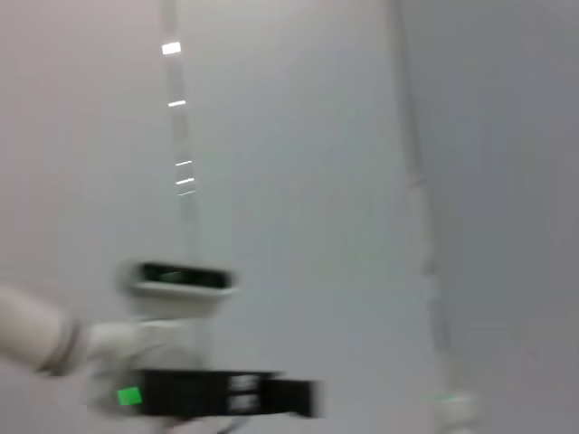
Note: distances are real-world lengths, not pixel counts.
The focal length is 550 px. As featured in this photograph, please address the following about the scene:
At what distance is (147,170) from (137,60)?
0.175 meters

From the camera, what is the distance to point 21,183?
798 mm

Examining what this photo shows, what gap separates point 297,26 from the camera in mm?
940

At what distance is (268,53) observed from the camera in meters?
0.921

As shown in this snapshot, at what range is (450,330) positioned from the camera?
94.6 centimetres

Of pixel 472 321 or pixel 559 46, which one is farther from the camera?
pixel 472 321

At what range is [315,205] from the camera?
91.1 centimetres

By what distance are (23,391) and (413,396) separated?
59.8cm

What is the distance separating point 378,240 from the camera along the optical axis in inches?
36.70

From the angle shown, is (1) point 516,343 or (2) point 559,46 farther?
(1) point 516,343

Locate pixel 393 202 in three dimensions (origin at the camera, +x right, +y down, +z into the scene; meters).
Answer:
(0.169, -0.026, 0.947)

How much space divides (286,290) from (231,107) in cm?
31.2

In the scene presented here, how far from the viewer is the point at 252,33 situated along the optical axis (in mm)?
917

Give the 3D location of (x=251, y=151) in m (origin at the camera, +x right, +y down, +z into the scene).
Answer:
(-0.073, -0.109, 0.894)

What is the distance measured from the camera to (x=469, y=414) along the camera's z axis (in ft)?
3.065

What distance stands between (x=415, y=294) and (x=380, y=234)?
0.389 feet

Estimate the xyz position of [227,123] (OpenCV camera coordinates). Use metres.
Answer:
(-0.110, -0.154, 0.888)

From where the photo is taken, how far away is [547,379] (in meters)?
0.735

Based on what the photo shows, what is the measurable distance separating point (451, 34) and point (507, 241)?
32.4cm

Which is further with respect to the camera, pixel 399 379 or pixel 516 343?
pixel 399 379

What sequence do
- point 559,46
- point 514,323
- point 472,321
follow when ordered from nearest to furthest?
point 559,46, point 514,323, point 472,321

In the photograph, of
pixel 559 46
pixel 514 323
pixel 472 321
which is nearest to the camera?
pixel 559 46

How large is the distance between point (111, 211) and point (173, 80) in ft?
0.751
